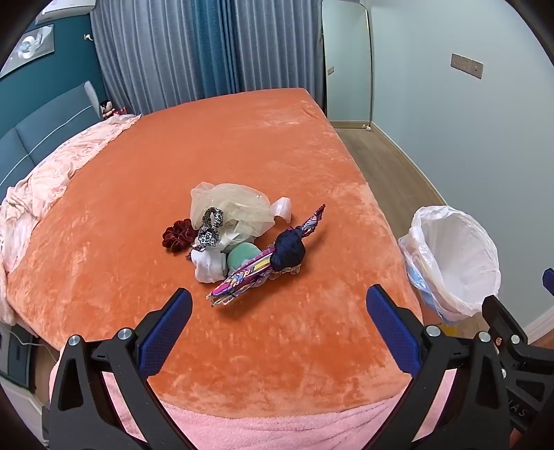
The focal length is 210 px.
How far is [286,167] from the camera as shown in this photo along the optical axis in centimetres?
57.4

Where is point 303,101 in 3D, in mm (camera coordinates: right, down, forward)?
(148, -706, 1069)

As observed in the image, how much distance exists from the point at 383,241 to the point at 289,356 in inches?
10.72

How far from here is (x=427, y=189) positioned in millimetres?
1195

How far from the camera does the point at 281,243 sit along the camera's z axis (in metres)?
0.322

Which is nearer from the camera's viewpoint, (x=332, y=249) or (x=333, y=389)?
(x=333, y=389)

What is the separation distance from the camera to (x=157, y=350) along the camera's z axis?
0.068m

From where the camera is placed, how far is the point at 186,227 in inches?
16.08

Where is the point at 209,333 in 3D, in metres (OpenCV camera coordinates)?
(-0.102, 0.163, 0.279)

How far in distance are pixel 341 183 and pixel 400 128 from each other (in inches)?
56.84

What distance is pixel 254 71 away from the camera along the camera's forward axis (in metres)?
1.620

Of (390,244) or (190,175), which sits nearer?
(390,244)

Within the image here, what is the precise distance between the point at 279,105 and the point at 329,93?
1.153 meters

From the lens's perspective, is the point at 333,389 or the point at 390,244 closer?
the point at 333,389

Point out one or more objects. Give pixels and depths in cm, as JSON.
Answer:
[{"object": "wrapper", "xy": [263, 267], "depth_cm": 30.5}, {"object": "bed", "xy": [242, 138], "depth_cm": 73.7}]

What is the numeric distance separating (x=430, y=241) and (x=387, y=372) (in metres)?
0.348

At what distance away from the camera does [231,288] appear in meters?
0.280

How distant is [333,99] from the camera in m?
1.850
